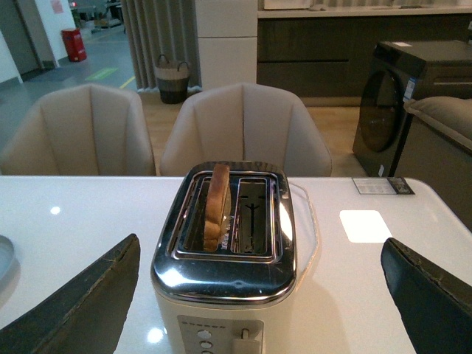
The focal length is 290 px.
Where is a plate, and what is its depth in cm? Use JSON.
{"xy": [7, 250], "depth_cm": 56.7}
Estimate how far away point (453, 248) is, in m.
0.57
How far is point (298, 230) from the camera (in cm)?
60.3
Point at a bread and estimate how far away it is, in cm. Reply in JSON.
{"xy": [218, 198], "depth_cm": 34.2}
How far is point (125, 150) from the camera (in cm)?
94.8
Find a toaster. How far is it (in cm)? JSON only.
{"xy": [225, 299], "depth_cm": 26.7}
